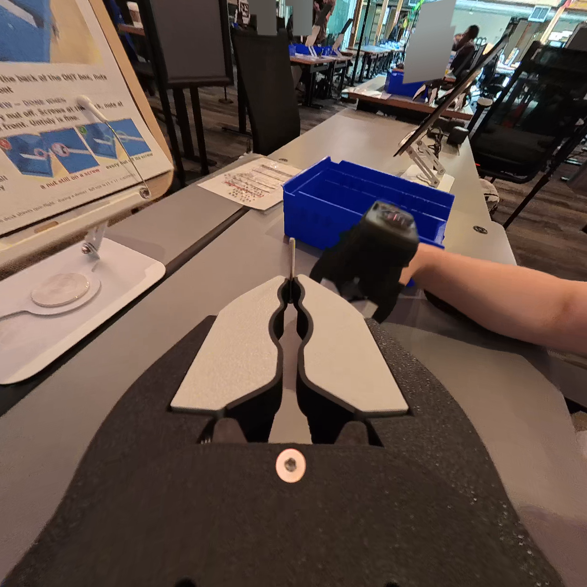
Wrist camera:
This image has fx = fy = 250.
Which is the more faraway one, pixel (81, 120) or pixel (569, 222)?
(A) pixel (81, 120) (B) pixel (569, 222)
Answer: (B)
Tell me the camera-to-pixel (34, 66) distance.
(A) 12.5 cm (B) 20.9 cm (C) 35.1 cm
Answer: (B)
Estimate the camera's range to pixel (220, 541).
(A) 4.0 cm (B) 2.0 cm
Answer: (A)
